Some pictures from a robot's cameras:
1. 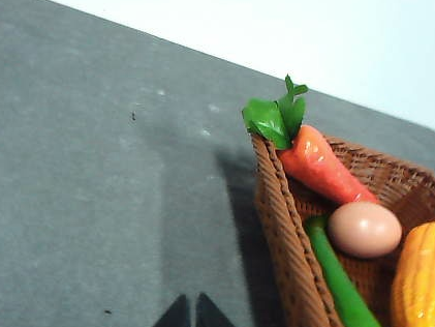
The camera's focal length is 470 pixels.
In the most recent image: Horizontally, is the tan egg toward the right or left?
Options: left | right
right
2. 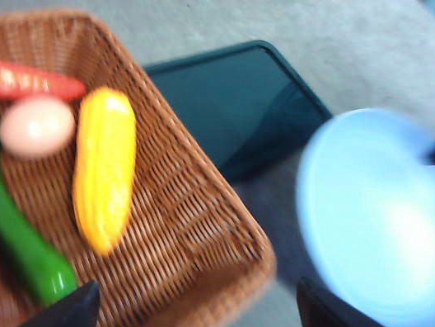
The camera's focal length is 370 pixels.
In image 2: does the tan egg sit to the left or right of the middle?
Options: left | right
left
